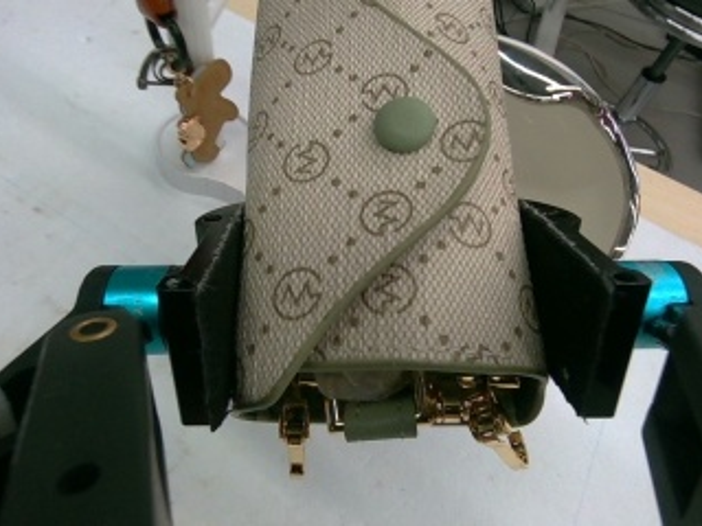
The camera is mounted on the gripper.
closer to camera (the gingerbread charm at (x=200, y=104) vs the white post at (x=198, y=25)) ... The white post
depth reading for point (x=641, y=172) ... 36cm
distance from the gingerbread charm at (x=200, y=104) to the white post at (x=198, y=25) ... 4cm
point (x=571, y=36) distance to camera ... 155cm
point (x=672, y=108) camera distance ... 138cm
